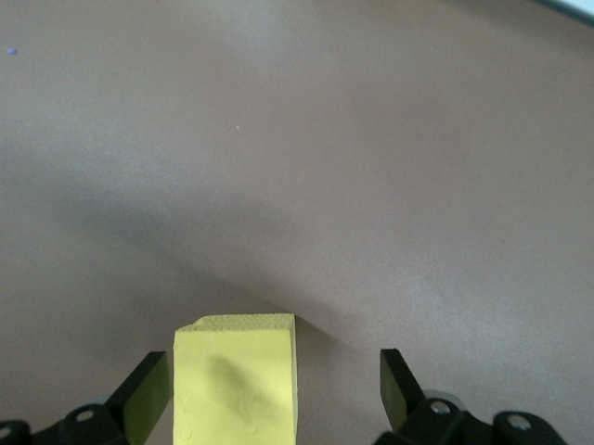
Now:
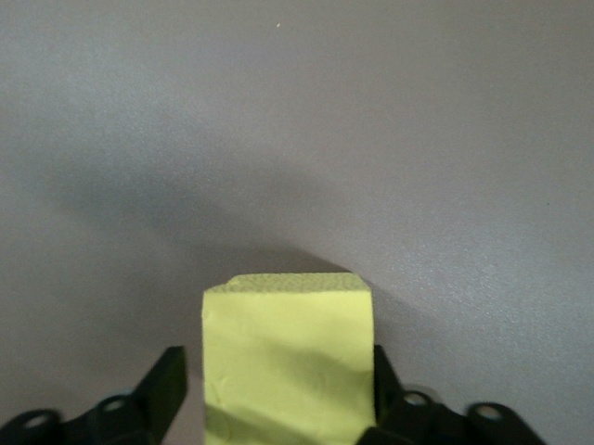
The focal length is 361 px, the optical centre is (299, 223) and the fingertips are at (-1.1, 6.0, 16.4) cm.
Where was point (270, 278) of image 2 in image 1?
[227, 319]
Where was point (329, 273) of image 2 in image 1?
[273, 314]
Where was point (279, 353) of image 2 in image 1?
[227, 376]
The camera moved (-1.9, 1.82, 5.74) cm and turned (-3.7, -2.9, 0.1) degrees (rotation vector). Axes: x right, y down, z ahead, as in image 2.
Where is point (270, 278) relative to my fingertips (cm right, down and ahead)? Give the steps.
Same point in image 1: (227, 319)
Lens distortion: small
Without the rotation = (227, 319) rotated by (3.7, 2.9, -0.1) degrees = (247, 294)
Parallax in x = 247 - 270 = -23 px
Pixels from centre = 247 - 299 = -52 px
Depth = (focal length × move right - pixels from centre × move ahead) / parallax = (361 × (-1.9) - (-52) × 5.74) / (-23) = (-685.9 - (-298.48)) / (-23) = -387.42 / (-23) = 16.8 cm
Right of the camera = (x - centre x) × depth / focal length = (270 - 299) × 16.8 / 361 = -1.3 cm
Down from the camera = (y - centre y) × depth / focal length = (278 - 223) × 16.8 / 361 = 2.6 cm
Offset = (right, down, depth) - fingertips = (-1.3, 2.6, 16.8) - (-1.1, 6.0, 16.4) = (-0.2, -3.4, 0.4) cm
Would the fingertips close on that exact spot? no
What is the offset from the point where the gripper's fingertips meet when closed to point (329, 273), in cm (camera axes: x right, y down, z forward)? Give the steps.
Same point in image 1: (273, 314)
Lens distortion: small
Without the rotation = (273, 314) rotated by (3.7, 2.9, -0.1) degrees = (292, 289)
Parallax in x = 292 - 329 = -37 px
Pixels from centre = 292 - 299 = -7 px
Depth = (focal length × move right - pixels from centre × move ahead) / parallax = (361 × (-1.9) - (-7) × 5.74) / (-37) = (-685.9 - (-40.18)) / (-37) = -645.72 / (-37) = 17.5 cm
Right of the camera = (x - centre x) × depth / focal length = (329 - 299) × 17.5 / 361 = 1.5 cm
Down from the camera = (y - centre y) × depth / focal length = (273 - 223) × 17.5 / 361 = 2.4 cm
Offset = (right, down, depth) - fingertips = (1.5, 2.4, 17.5) - (-1.1, 6.0, 16.4) = (2.6, -3.6, 1.1) cm
Would the fingertips close on that exact spot? no
